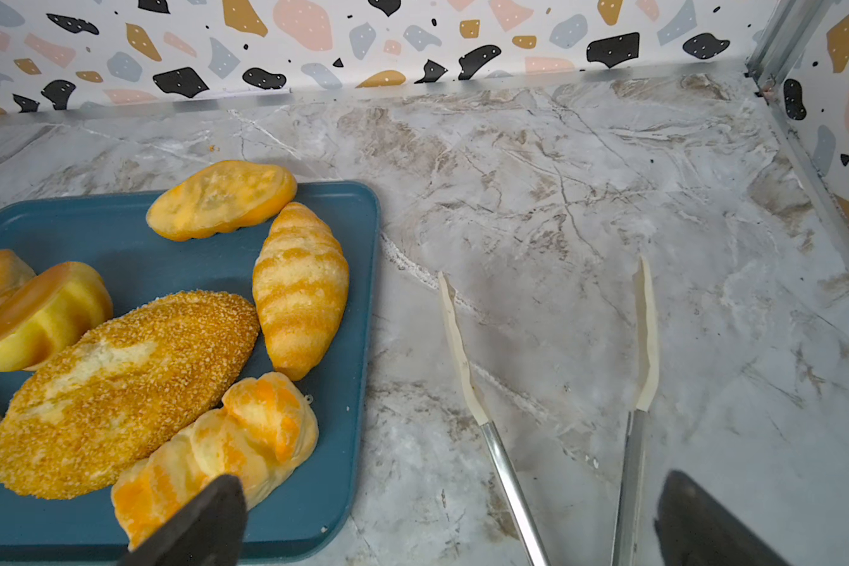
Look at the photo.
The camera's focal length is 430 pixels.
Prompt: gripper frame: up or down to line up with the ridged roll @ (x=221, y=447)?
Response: down

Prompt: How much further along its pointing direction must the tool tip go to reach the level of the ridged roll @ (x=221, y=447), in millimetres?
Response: 109 millimetres

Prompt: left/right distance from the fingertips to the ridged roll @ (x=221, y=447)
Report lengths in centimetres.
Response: 12.8 centimetres left

